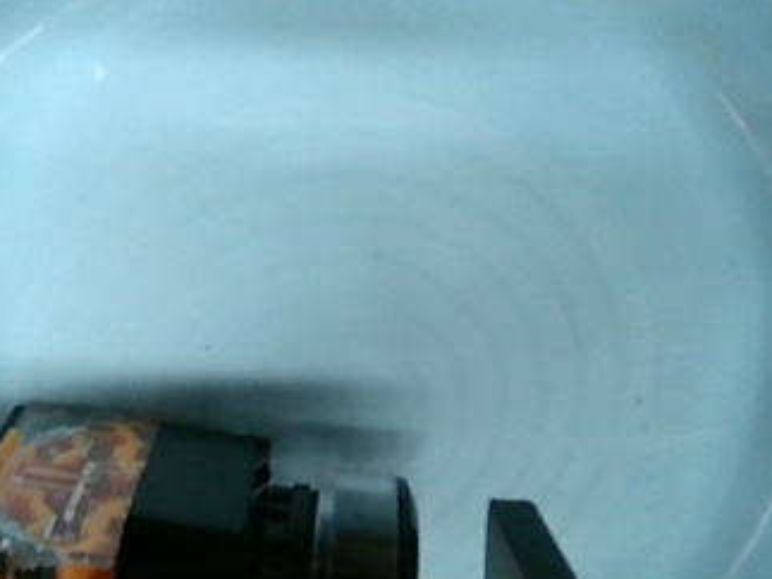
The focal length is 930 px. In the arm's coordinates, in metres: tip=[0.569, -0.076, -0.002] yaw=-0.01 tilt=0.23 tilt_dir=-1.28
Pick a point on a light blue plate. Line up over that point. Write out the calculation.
Light blue plate: pixel (409, 159)
Going straight down, the gripper lands at: (212, 549)
Gap right in the image: about 0.033 m
Gap up in the image: about 0.070 m
Image right, in the arm's axes = (cos(yaw), sin(yaw)) = (cos(-0.01), sin(-0.01)) = (1.000, -0.010)
Image up, in the arm's axes = (-sin(yaw), cos(yaw)) = (0.010, 1.000)
Move = gap right * image right + gap up * image up = 0.033 * (1.000, -0.010) + 0.070 * (0.010, 1.000) = (0.034, 0.070) m
Target = tip + move = (0.569, -0.076) + (0.034, 0.070) = (0.603, -0.006) m
Length of the move = sqrt(0.034^2 + 0.070^2) = 0.078 m
Lined up already (within 0.02 m)? 0.078 >= 0.02, so no
